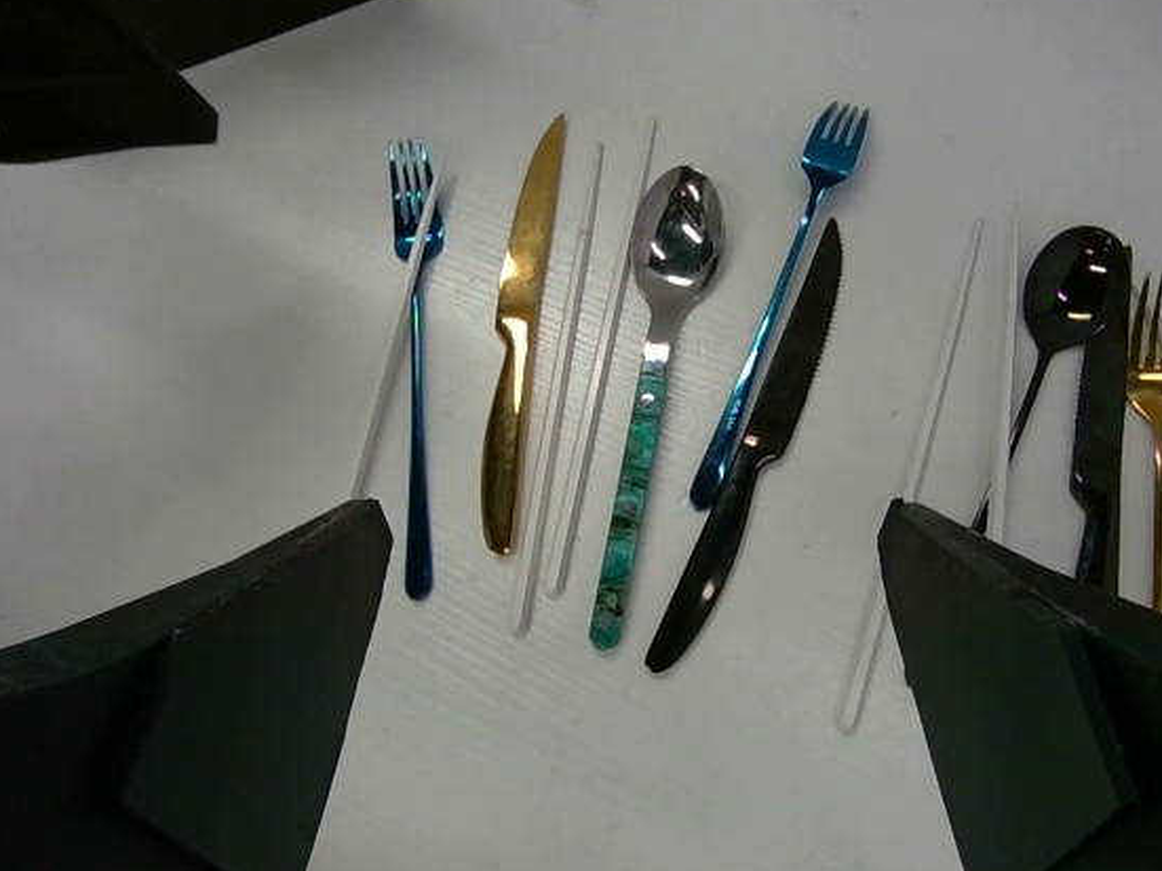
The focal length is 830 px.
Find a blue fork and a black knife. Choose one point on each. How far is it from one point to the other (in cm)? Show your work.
Blue fork: at (829, 159), depth: about 37.3 cm
Black knife: at (783, 397), depth: about 35.6 cm
Offset across the image: about 11.0 cm
Depth offset = 37.3 - 35.6 = 1.7 cm
Distance = sqrt(offset across the image^2 + depth offset^2) = sqrt(11.0^2 + 1.7^2) = 11.1 cm
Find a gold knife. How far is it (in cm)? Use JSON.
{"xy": [534, 222], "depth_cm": 39.3}
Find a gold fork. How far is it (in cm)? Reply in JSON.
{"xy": [1156, 365], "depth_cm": 34.7}
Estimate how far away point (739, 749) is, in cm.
31.8
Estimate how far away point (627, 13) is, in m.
0.43
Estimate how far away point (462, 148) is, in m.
0.41
